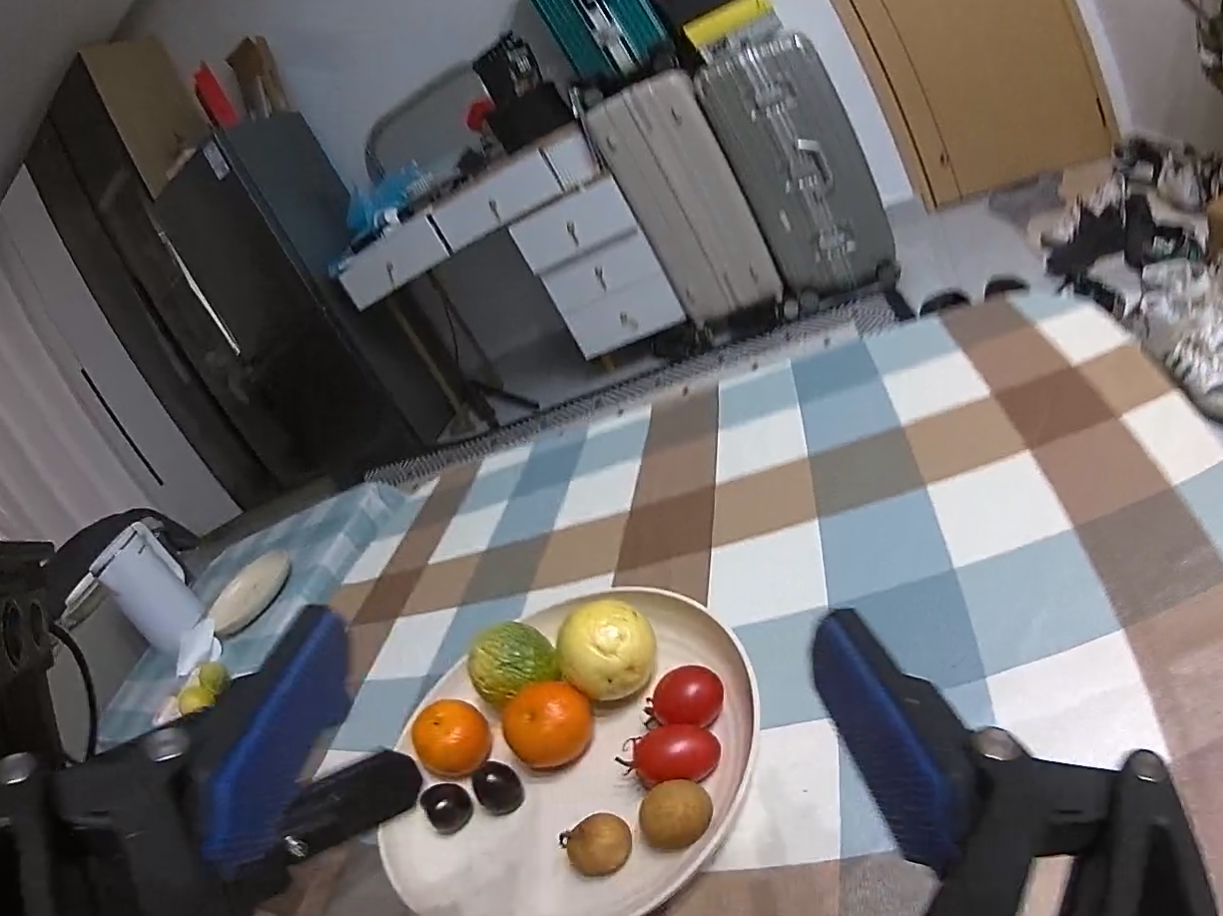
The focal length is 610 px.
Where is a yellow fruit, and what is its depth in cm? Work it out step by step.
Location: (604, 643)
Opposite edges: (558, 659), (654, 640)
Apparent size = sqrt((654 - 558)**2 + (659 - 640)**2) = 98 px
True size ~ 4.8 cm
Depth = focal length * true size / apparent size = 610 * 4.8 / 98 = 29.9 cm
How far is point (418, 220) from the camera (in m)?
2.04
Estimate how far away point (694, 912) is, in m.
0.19
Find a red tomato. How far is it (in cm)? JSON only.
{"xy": [688, 696], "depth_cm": 25.2}
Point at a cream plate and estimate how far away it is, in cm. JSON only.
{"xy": [499, 886], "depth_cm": 23.2}
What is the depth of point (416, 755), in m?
0.31
